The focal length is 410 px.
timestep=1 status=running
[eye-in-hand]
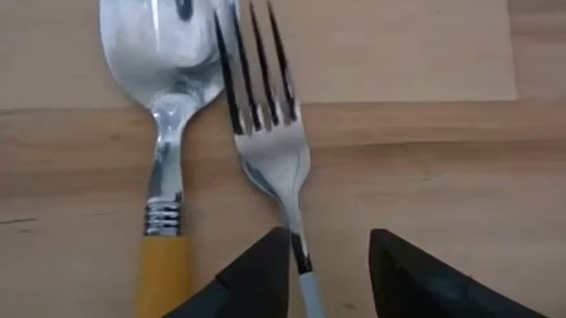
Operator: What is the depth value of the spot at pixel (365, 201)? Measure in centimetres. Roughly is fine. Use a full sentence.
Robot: In this image, the depth of the spot at pixel (365, 201) is roughly 12 cm.
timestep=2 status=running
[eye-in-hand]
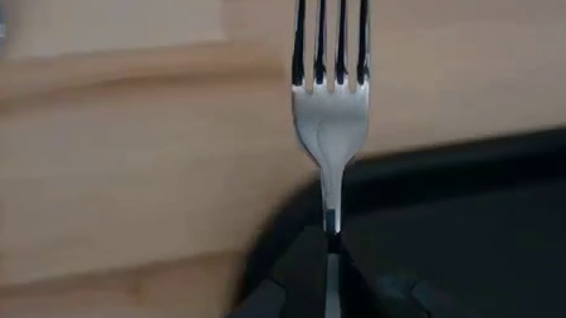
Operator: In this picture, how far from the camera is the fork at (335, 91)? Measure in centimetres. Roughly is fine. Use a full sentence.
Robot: As far as I can tell, the fork at (335, 91) is 11 cm from the camera.
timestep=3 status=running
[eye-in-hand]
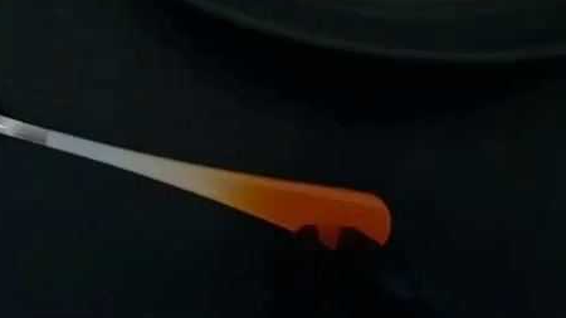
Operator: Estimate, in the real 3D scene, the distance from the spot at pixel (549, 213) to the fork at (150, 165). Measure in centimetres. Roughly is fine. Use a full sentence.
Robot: The 3D distance between the spot at pixel (549, 213) and the fork at (150, 165) comes to 11 cm.
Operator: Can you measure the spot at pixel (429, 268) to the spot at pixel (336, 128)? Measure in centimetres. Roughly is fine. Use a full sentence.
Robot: The spot at pixel (429, 268) and the spot at pixel (336, 128) are 5 cm apart.
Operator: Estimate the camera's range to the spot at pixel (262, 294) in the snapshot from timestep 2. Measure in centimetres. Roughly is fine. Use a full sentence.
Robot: The camera is separated from the spot at pixel (262, 294) in the snapshot from timestep 2 by 7 cm.
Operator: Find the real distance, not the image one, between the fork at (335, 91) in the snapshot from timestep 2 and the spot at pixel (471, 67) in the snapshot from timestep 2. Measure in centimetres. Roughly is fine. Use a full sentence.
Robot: Measured point to point, the fork at (335, 91) in the snapshot from timestep 2 and the spot at pixel (471, 67) in the snapshot from timestep 2 are 11 cm apart.
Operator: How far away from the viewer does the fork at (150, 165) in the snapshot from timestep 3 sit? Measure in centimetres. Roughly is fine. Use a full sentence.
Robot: The distance between the lens and the fork at (150, 165) in the snapshot from timestep 3 is 11 cm.
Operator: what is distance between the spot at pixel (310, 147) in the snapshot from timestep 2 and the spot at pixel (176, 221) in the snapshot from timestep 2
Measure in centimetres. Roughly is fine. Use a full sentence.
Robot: The distance of the spot at pixel (310, 147) in the snapshot from timestep 2 from the spot at pixel (176, 221) in the snapshot from timestep 2 is about 8 cm.
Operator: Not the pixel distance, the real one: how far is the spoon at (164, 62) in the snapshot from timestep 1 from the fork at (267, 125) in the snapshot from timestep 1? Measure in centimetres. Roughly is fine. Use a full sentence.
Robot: The segment joining the spoon at (164, 62) in the snapshot from timestep 1 and the fork at (267, 125) in the snapshot from timestep 1 has a length of 3 cm.
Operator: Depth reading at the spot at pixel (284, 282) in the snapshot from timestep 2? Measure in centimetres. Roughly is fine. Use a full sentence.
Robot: Along the camera's viewing axis, the spot at pixel (284, 282) in the snapshot from timestep 2 is 7 cm out.
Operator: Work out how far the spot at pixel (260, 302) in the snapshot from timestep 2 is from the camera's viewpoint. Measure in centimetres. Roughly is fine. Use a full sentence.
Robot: From where the picture was taken, the spot at pixel (260, 302) in the snapshot from timestep 2 is about 6 cm away.
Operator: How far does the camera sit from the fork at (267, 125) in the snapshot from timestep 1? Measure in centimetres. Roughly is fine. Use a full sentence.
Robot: The camera's distance to the fork at (267, 125) in the snapshot from timestep 1 comes out to 12 cm.
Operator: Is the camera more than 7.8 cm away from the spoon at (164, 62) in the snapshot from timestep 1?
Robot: Yes
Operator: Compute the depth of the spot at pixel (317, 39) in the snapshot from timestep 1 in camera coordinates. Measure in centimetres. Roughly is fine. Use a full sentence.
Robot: The depth of the spot at pixel (317, 39) in the snapshot from timestep 1 is 13 cm.
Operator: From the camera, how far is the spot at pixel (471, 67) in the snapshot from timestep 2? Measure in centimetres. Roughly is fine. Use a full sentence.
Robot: The spot at pixel (471, 67) in the snapshot from timestep 2 appears at a camera distance of 19 cm.
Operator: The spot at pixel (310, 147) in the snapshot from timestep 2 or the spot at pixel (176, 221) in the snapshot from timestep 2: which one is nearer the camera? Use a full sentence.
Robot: Of the two, the spot at pixel (310, 147) in the snapshot from timestep 2 and the spot at pixel (176, 221) in the snapshot from timestep 2, the one nearest the camera is the spot at pixel (310, 147) in the snapshot from timestep 2.
